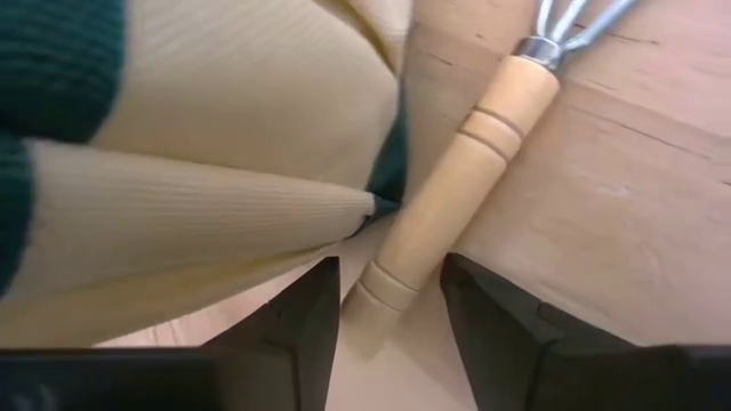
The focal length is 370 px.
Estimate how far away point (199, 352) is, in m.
0.035
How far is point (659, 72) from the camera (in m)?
0.086
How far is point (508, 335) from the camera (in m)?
0.072
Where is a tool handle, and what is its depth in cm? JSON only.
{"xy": [432, 220], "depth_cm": 9.6}
